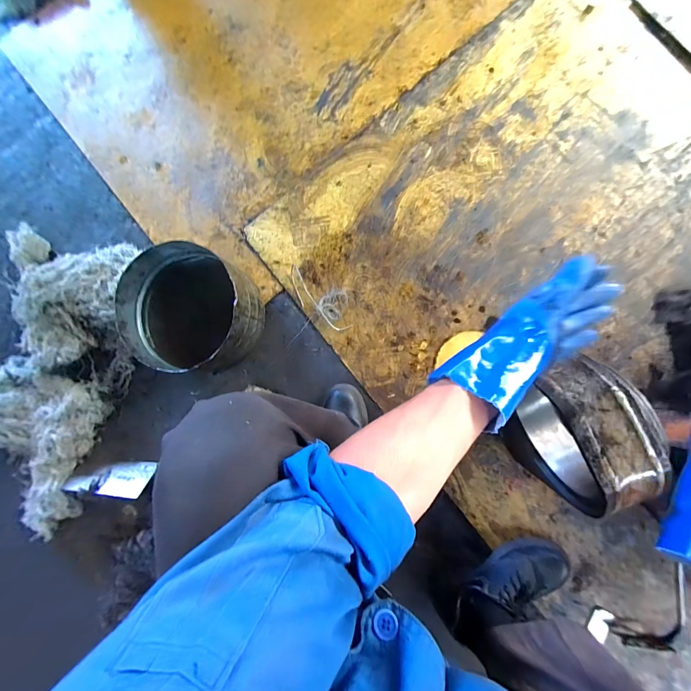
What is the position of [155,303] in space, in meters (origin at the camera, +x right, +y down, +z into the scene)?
(-0.433, -0.096, 0.743)

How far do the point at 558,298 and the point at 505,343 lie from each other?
6.9 centimetres

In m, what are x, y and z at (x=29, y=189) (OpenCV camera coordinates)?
(-0.793, -0.391, 0.817)

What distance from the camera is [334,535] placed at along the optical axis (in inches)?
9.00

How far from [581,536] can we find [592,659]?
238 mm

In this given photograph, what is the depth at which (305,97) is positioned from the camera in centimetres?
80.3

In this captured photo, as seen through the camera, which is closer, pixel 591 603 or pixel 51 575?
pixel 591 603

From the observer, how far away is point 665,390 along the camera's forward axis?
1.084ft

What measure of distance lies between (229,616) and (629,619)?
2.968ft

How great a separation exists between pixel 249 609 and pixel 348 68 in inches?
40.68

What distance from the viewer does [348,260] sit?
75.6cm

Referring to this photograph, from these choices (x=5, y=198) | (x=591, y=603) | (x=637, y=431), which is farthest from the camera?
(x=5, y=198)

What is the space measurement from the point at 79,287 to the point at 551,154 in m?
1.097

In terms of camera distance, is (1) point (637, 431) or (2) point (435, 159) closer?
(1) point (637, 431)

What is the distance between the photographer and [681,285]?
2.251 ft

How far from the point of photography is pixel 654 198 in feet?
2.330

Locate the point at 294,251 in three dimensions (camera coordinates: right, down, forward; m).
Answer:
(-0.120, -0.221, 0.768)

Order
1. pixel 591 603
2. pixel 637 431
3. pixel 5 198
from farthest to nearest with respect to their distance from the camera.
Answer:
1. pixel 5 198
2. pixel 591 603
3. pixel 637 431

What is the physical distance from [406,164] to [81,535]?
1225mm

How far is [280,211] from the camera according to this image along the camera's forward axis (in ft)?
2.549

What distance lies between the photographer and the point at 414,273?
0.737 metres

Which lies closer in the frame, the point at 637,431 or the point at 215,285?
the point at 637,431

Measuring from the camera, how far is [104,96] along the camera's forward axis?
2.724 ft
